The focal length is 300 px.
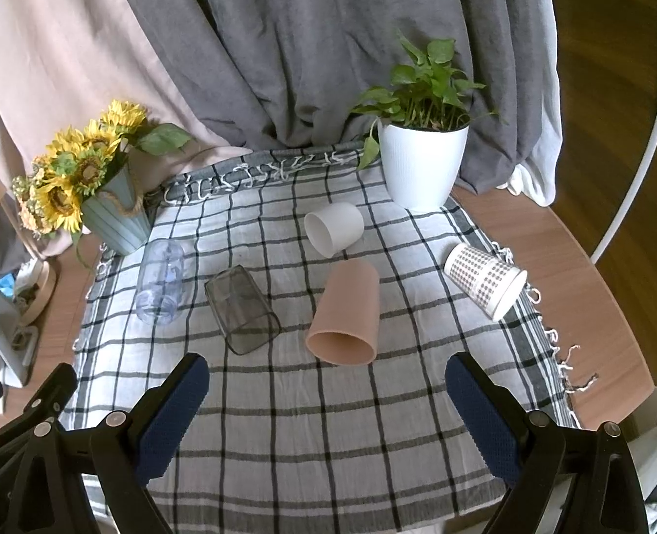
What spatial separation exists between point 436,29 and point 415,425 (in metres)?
0.54

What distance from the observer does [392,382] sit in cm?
30.9

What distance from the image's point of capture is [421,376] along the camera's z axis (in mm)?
308

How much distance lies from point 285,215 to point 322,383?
294 mm

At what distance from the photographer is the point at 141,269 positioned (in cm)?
44.9

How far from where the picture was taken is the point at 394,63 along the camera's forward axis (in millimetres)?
439

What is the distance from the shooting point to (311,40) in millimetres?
356

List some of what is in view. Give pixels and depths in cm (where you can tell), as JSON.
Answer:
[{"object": "white plant pot", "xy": [423, 164], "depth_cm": 39.9}, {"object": "smoky grey square cup", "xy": [242, 308], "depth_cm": 38.3}, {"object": "clear bluish cup", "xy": [161, 281]}, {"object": "patterned paper cup", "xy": [486, 279], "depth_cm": 31.5}, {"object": "sunflower pot", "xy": [117, 223], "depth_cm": 44.2}, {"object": "white cup", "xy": [335, 228], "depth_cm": 39.3}]

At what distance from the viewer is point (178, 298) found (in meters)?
0.41

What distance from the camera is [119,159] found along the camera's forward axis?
40.5 centimetres

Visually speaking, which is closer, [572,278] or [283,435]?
[283,435]

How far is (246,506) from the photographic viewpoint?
0.23 m

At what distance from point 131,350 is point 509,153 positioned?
2.226 ft

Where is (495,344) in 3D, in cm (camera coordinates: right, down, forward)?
(20.2, 9.3, 31.7)

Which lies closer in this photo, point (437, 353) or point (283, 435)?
point (283, 435)

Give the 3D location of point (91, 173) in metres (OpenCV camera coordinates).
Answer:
(-0.342, -0.136, 0.320)

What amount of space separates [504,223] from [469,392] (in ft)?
1.50

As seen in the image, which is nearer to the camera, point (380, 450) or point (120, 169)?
point (380, 450)
